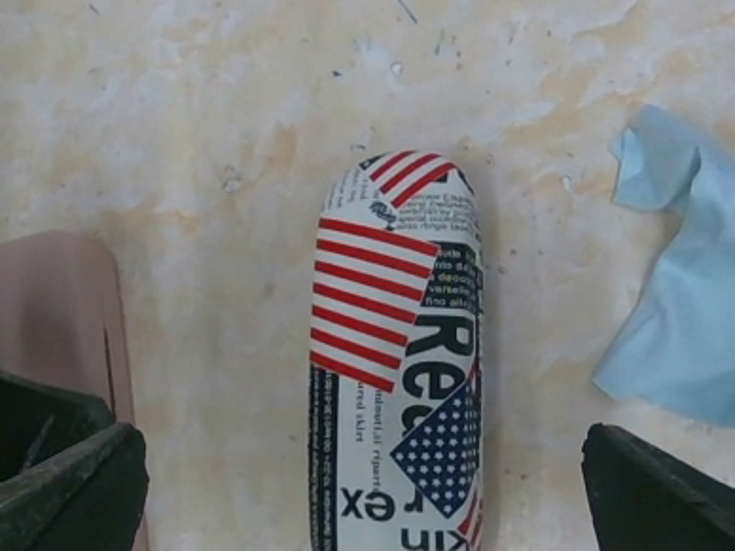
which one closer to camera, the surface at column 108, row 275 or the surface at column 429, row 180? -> The surface at column 429, row 180
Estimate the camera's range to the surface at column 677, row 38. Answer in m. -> 0.271 m
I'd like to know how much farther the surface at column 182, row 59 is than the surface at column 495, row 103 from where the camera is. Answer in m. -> 0.052 m
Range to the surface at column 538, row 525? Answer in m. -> 0.256 m
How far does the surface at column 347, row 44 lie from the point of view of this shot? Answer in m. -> 0.315 m
